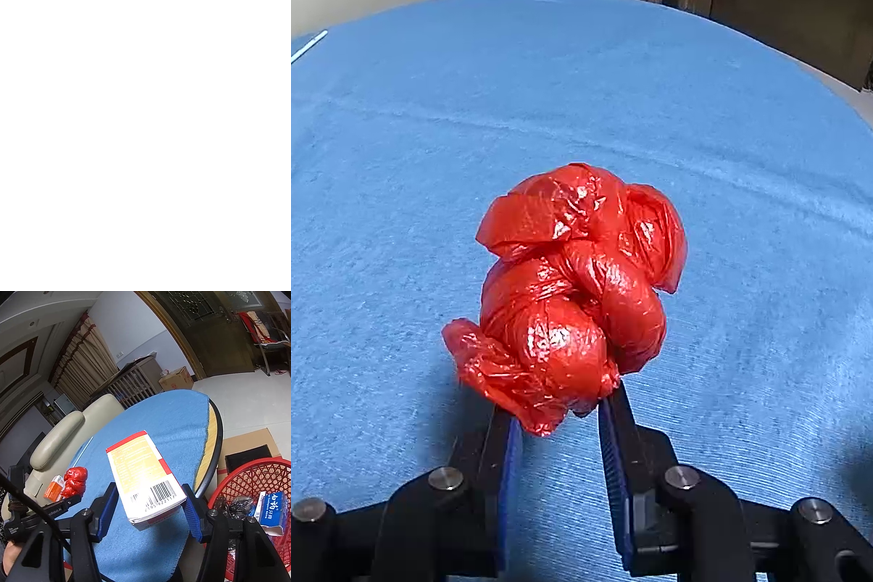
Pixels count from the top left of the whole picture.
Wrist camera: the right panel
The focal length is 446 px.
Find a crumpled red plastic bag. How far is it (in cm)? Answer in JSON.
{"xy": [575, 291], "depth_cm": 10.3}
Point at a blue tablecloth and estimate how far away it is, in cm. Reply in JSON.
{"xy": [383, 189], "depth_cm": 30.5}
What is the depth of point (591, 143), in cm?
33.8
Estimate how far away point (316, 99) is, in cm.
39.4
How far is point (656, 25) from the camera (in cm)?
51.4
